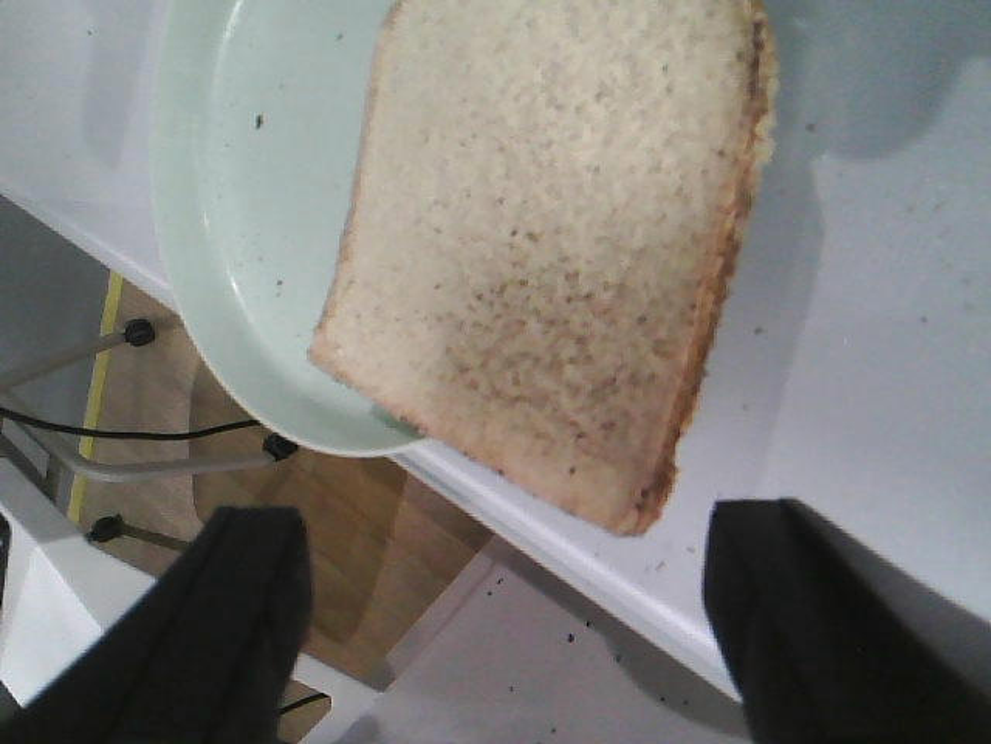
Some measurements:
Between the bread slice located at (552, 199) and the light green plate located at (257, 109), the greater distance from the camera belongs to the light green plate.
